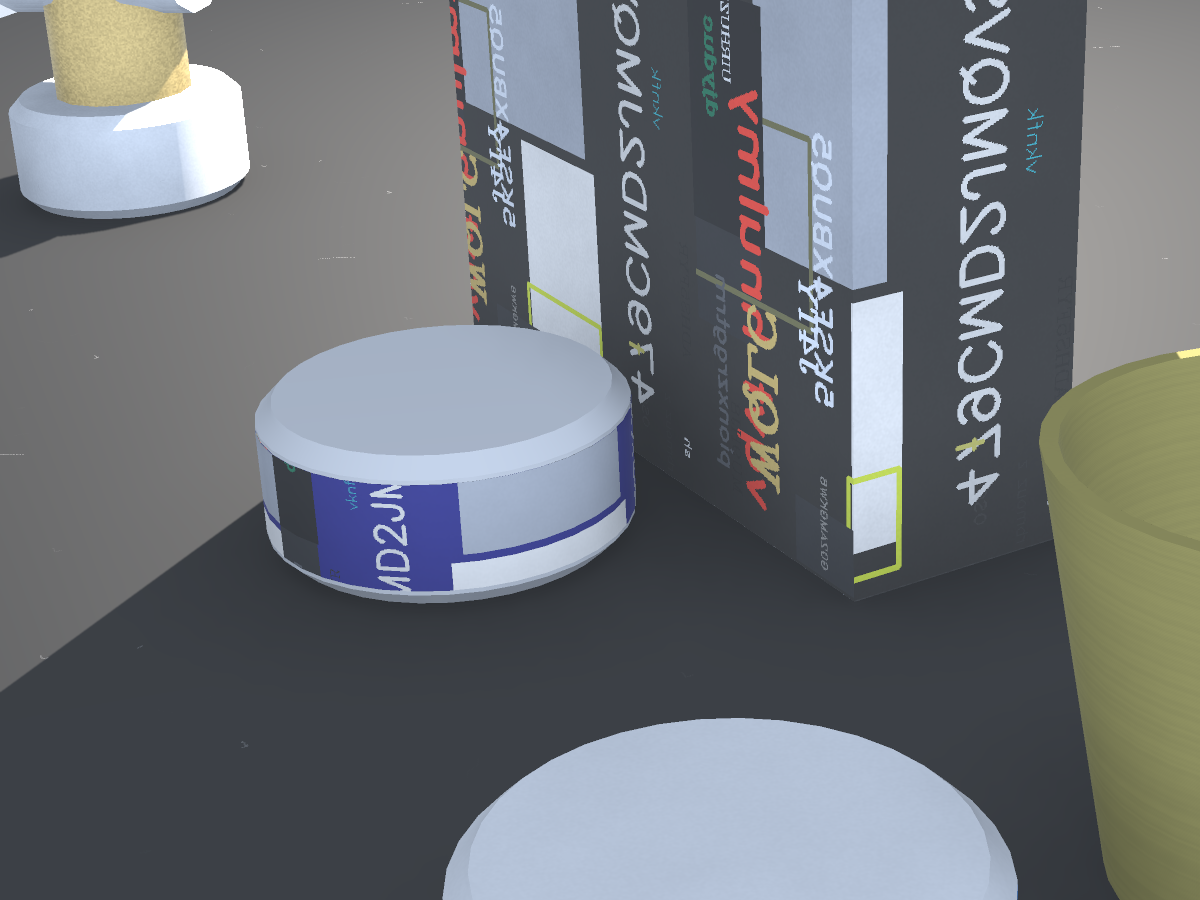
I need the depth offset of pixel (29, 464) relative to the can at (447, 462), please.
A) 174 mm
B) 94 mm
Answer:
B
please estimate depth for pixel (1062, 32)
A) 174 mm
B) 451 mm
C) 280 mm
D) 726 mm
Answer:
B
I need to know which of pixel (683, 820) and pixel (764, 205) is farther from the camera.
A) pixel (683, 820)
B) pixel (764, 205)
Answer:
B
how much farther is pixel (593, 337) compared to pixel (879, 821)
A) 220 mm
B) 324 mm
C) 477 mm
Answer:
A
Pixel (744, 345) is how far from the camera?
A) 491 mm
B) 1049 mm
Answer:
A
how far apart the can at (447, 462) and pixel (593, 337)
A) 49 mm
B) 13 mm
C) 25 mm
D) 97 mm
Answer:
D
Quick check: how far is pixel (683, 820) from pixel (1062, 32)?
A) 43 mm
B) 92 mm
C) 20 mm
D) 195 mm
Answer:
D
